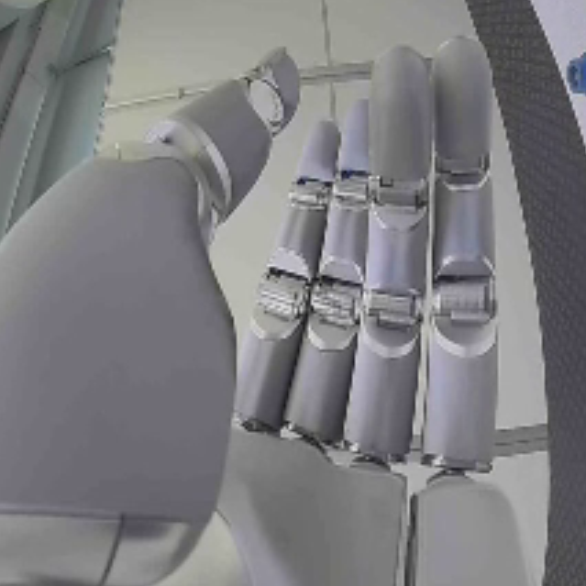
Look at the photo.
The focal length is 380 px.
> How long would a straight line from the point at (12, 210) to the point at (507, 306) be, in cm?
205.2cm
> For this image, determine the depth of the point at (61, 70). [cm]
174.9cm
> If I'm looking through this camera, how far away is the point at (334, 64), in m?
1.098m
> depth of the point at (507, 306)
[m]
0.923m
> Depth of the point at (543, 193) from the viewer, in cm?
27.4cm
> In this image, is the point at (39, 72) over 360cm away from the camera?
Nope
